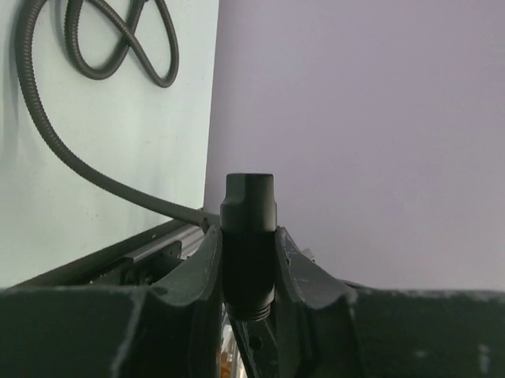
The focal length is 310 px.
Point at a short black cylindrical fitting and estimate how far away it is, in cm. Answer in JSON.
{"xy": [248, 206], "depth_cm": 12.7}
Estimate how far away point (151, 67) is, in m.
0.487
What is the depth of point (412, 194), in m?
0.761
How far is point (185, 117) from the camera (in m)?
0.664
